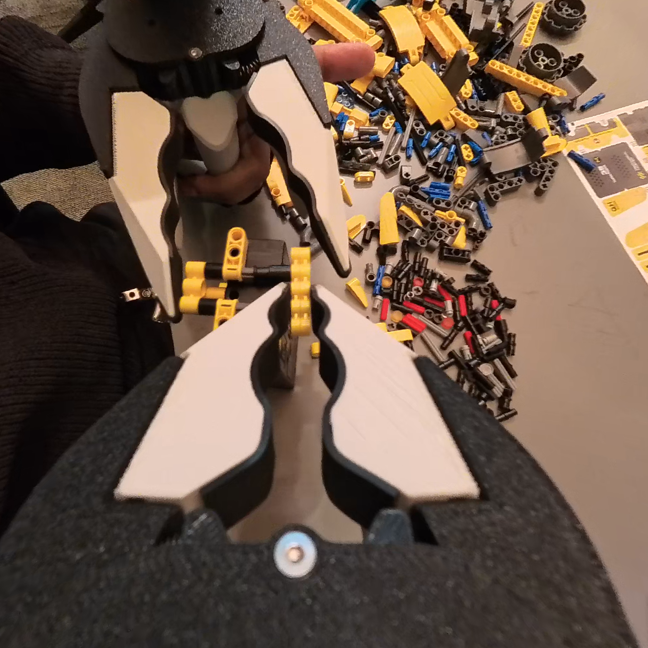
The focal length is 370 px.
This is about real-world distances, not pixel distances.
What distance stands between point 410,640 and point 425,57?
420mm

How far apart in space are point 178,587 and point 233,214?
0.28 m

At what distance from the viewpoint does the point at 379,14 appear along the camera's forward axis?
339 mm

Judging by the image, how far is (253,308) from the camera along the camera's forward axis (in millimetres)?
116

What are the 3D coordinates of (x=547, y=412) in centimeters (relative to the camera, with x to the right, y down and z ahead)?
(15.1, 5.9, 25.7)

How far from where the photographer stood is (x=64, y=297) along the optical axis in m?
0.27

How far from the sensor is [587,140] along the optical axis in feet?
1.06

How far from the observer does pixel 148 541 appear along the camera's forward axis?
0.06 meters

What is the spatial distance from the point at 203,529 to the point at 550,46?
1.459ft

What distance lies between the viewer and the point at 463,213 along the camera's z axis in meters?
0.29

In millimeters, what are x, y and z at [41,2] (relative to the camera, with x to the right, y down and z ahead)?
(-1071, -1213, 1315)

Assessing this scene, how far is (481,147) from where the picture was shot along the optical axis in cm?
30.7

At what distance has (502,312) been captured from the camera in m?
0.28

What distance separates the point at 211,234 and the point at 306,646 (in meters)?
0.28

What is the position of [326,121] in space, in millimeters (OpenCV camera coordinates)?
(0, -91, 163)

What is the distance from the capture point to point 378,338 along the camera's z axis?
104mm
